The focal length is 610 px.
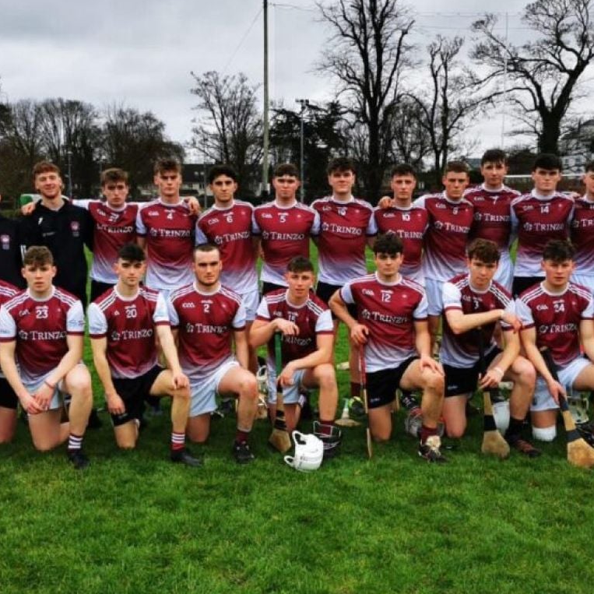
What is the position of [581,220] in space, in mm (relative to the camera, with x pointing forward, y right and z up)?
(5753, 2674, 716)

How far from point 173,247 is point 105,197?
83 cm

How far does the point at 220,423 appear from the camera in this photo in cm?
549

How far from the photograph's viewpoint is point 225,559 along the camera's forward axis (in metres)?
3.23

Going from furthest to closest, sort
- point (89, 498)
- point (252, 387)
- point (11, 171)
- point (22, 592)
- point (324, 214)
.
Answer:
point (11, 171), point (324, 214), point (252, 387), point (89, 498), point (22, 592)

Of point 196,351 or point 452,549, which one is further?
point 196,351

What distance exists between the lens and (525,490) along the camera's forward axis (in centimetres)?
406

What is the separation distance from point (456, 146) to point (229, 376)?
34031mm

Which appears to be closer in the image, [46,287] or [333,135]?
[46,287]

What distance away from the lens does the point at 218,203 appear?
5.78m

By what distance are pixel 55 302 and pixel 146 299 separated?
2.27 ft

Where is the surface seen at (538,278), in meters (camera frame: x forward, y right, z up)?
(5.94, 2.34, 0.18)

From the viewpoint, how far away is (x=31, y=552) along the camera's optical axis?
129 inches

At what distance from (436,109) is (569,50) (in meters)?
9.02

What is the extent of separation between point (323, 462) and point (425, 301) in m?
1.52

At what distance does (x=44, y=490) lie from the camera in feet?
13.2

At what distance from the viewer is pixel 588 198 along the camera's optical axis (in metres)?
5.77

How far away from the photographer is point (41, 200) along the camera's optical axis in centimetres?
561

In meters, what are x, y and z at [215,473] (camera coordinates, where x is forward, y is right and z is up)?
(4.30, -0.57, -1.24)

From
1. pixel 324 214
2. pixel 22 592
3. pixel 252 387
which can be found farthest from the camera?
pixel 324 214

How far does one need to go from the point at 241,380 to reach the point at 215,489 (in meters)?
0.88

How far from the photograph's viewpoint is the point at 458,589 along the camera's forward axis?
117 inches

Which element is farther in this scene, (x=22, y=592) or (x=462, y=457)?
(x=462, y=457)
